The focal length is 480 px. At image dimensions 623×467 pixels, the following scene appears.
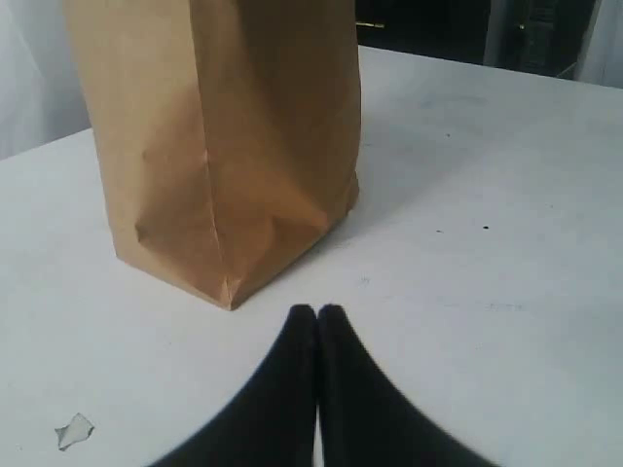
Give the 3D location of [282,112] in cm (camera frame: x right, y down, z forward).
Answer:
(-1.8, -6.4, 30.8)

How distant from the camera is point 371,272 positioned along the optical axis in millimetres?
398

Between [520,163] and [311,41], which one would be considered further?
[520,163]

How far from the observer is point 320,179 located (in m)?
0.359

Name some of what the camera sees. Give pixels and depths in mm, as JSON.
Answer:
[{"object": "scrap", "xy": [75, 430], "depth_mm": 299}]

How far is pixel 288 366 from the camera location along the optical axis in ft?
0.285

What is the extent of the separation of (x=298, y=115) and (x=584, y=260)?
0.853 feet

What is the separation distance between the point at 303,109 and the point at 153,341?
201mm

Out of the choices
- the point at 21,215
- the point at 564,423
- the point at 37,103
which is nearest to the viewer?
the point at 564,423

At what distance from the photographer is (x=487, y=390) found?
29.7 cm

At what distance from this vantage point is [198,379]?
32.3 cm

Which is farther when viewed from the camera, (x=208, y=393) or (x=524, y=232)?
(x=524, y=232)

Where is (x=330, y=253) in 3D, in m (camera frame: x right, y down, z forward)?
(0.018, 0.036, 0.423)

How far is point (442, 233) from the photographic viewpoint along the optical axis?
43.5 centimetres

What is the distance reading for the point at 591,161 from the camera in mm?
520

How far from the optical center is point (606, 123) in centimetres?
59.5

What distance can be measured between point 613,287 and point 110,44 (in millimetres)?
390

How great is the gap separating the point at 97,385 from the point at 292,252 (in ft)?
0.538
